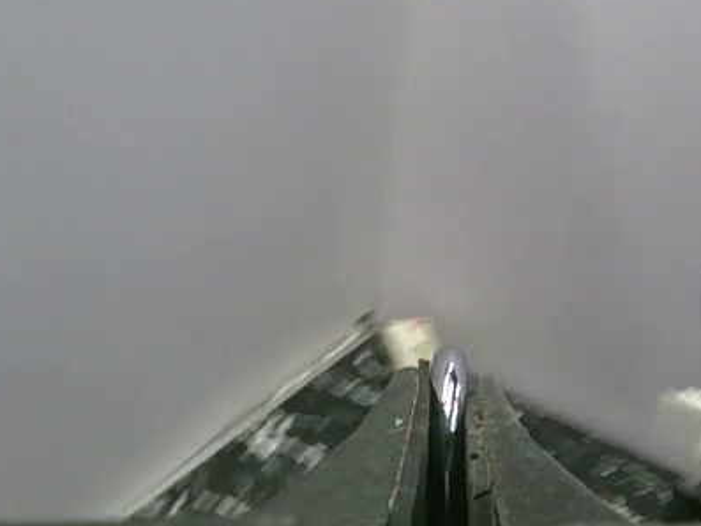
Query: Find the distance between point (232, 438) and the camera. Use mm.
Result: The camera is 868 millimeters from point (232, 438).
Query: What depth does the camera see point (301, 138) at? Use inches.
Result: I'd estimate 32.6 inches.
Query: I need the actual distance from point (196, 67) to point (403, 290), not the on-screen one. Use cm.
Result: 45.8 centimeters
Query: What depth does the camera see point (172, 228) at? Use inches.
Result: About 28.4 inches.
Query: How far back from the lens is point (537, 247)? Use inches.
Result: It's about 34.7 inches away.
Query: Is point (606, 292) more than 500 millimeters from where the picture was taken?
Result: yes
